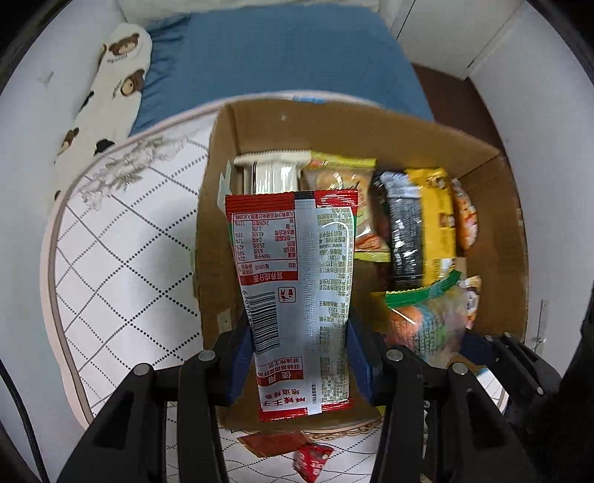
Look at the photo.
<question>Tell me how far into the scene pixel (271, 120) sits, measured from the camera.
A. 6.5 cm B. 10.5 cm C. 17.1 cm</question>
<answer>C. 17.1 cm</answer>
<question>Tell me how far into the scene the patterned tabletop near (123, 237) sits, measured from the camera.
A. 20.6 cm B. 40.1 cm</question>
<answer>A. 20.6 cm</answer>
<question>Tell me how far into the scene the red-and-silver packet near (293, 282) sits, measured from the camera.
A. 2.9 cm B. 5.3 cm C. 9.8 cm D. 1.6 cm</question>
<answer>C. 9.8 cm</answer>
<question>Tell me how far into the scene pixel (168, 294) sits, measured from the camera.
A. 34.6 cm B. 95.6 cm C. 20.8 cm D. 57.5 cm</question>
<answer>C. 20.8 cm</answer>
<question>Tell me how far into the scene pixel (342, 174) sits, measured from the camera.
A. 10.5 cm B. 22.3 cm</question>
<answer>B. 22.3 cm</answer>
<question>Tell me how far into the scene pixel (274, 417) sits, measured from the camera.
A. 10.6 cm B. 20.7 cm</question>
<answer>A. 10.6 cm</answer>
